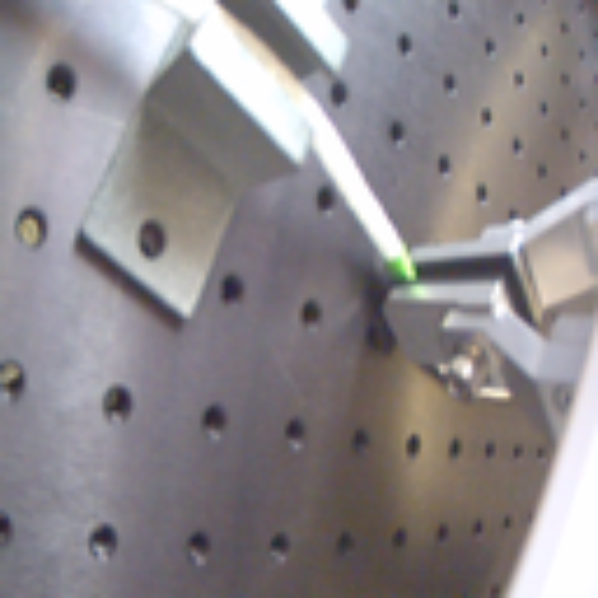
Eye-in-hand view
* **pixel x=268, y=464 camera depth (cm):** 12.7
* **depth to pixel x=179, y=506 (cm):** 11.2
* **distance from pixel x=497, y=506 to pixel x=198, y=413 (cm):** 14.2
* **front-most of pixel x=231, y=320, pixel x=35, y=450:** pixel x=35, y=450
